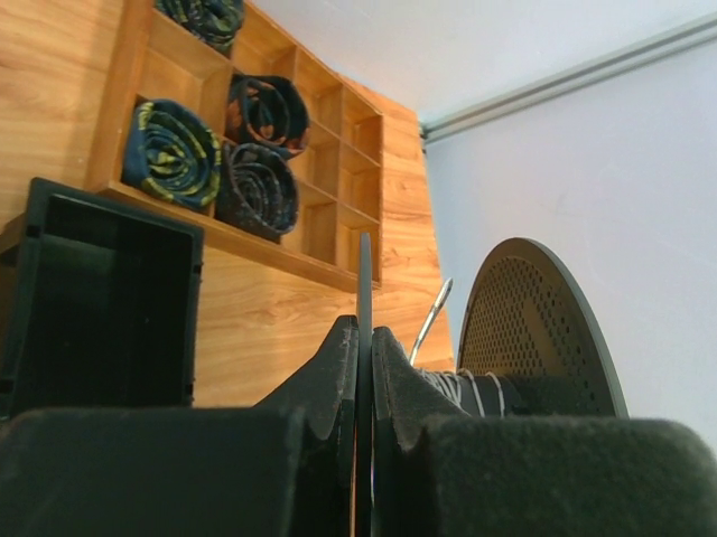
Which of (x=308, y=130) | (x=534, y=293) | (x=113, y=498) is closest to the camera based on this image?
(x=113, y=498)

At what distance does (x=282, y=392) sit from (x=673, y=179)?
803 millimetres

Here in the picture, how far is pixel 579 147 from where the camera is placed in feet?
2.602

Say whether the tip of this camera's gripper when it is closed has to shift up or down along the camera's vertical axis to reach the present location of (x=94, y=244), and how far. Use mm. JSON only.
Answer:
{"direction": "up", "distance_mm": 39}

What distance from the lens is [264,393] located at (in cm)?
50.0

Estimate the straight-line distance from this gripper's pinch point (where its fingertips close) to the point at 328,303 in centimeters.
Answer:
45.7

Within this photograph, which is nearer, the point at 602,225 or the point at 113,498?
the point at 113,498

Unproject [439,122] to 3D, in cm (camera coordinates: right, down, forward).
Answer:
(15.6, -28.0, 92.7)

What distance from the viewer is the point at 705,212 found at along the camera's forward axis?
0.684m

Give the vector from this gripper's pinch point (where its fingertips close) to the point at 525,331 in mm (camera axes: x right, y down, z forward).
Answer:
(57, 2, 21)

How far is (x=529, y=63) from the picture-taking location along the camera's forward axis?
755mm

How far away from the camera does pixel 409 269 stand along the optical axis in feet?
2.537

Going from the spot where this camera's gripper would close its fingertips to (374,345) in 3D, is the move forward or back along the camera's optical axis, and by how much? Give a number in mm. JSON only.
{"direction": "back", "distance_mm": 28}

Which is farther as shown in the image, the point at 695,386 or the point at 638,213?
the point at 638,213

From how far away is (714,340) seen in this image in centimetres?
67.2

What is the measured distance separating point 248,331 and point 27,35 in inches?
12.19

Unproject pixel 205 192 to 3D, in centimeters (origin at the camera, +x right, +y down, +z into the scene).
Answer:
(-13.3, -6.6, 42.4)

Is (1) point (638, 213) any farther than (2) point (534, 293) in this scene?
Yes

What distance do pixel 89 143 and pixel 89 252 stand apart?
0.092 meters

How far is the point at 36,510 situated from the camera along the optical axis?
0.030 meters

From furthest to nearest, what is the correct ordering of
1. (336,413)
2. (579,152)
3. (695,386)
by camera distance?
(579,152), (695,386), (336,413)

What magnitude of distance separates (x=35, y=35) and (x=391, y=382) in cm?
43.9

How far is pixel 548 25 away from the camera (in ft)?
2.166

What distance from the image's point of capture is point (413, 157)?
853 millimetres

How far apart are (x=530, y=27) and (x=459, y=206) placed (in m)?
0.342

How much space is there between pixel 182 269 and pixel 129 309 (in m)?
0.070

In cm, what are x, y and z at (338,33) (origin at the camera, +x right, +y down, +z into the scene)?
(-2.5, -30.3, 62.3)
